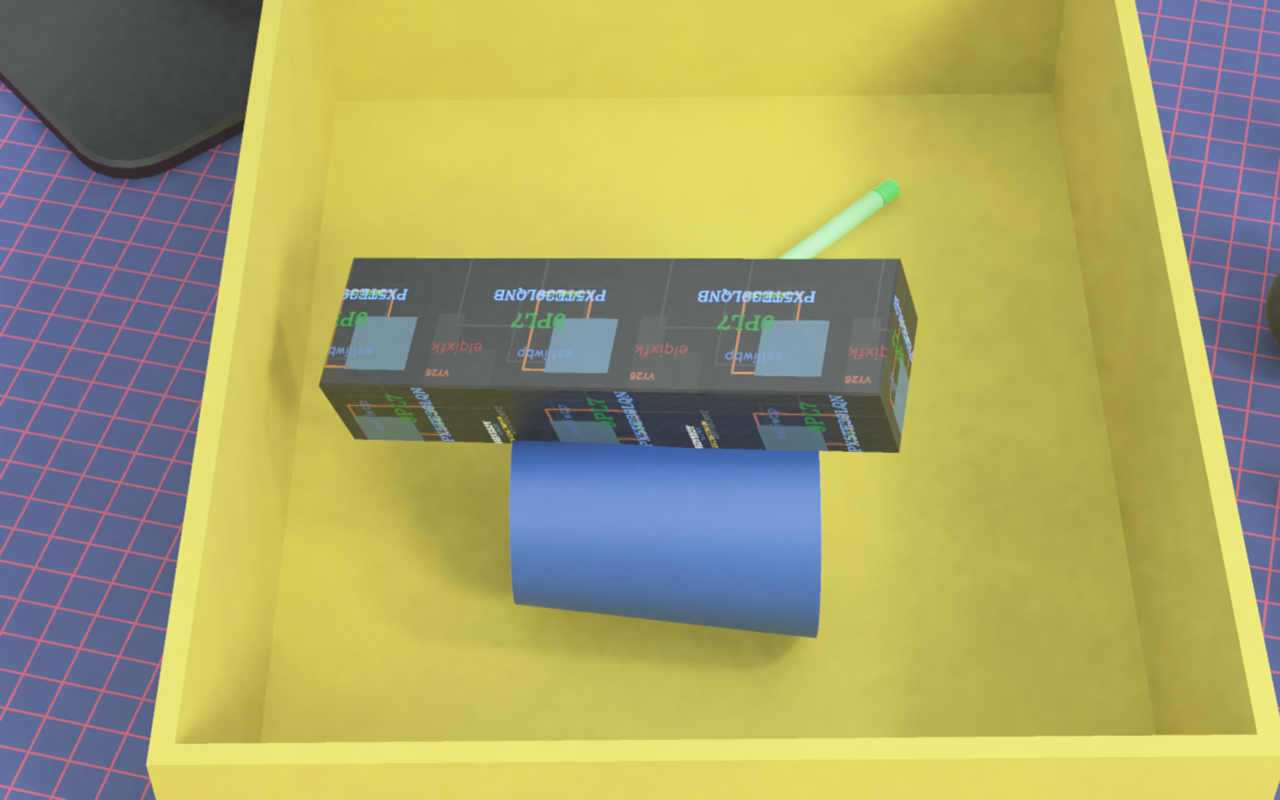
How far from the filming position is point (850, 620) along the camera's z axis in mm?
842

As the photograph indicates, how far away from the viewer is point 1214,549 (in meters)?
0.721

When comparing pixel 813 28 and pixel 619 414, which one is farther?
pixel 813 28

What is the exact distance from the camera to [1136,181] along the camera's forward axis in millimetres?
834

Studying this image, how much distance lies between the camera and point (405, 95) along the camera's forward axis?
101.5 cm

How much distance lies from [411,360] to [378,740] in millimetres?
123

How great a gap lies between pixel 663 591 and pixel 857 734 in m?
0.079

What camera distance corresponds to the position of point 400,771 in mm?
671

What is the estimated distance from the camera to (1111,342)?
2.901 feet

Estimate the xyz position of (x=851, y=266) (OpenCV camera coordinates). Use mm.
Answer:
(65, -41, 774)

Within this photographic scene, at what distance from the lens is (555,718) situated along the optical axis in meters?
0.817

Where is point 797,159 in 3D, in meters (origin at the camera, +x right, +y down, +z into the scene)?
(0.062, -0.094, 0.991)

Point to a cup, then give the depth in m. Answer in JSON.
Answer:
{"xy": [669, 533], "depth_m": 0.788}

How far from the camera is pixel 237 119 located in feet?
3.288

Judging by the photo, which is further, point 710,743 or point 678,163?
point 678,163

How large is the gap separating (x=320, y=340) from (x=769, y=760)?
0.325 meters

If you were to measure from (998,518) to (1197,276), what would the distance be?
14.6 cm
